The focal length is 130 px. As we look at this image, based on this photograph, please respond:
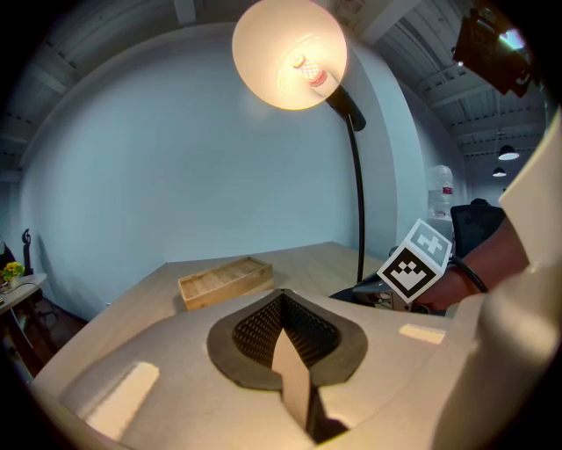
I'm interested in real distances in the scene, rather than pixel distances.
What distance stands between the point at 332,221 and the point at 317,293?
1.794 feet

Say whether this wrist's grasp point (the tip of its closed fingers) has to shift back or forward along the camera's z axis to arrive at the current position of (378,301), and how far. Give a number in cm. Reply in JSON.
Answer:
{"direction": "forward", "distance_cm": 8.0}

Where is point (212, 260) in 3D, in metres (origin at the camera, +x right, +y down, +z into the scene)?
(-0.364, 0.196, 0.639)

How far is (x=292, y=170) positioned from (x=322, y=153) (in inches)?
9.17

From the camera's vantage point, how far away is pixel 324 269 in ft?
1.513

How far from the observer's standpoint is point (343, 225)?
2.673ft

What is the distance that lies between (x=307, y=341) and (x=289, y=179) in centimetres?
71.1

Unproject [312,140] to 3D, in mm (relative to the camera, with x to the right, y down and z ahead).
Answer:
(187, -505, 715)

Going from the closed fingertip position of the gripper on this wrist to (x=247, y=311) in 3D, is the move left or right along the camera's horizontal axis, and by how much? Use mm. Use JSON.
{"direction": "left", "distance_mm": 29}

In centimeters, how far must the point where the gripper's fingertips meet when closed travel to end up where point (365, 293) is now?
19.7

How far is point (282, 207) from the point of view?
71.2cm

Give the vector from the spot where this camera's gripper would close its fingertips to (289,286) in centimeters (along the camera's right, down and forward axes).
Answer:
(1.7, 14.0, 27.0)

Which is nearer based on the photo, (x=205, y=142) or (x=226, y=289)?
(x=226, y=289)

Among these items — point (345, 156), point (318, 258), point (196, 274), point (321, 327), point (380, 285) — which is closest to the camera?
point (321, 327)

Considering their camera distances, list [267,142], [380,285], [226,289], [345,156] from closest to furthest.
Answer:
[380,285] < [226,289] < [267,142] < [345,156]

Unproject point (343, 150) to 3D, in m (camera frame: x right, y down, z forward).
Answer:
(0.416, -0.485, 0.769)

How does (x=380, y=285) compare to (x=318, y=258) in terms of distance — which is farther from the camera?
(x=318, y=258)

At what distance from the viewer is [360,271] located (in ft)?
0.857

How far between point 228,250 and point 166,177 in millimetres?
530

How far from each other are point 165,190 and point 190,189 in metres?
0.158

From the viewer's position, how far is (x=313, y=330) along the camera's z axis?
67 millimetres

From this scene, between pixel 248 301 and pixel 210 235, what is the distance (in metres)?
0.662

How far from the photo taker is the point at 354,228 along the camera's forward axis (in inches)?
33.11

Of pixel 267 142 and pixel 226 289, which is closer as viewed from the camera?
pixel 226 289

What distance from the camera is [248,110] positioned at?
621 millimetres

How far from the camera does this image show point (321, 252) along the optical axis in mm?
630
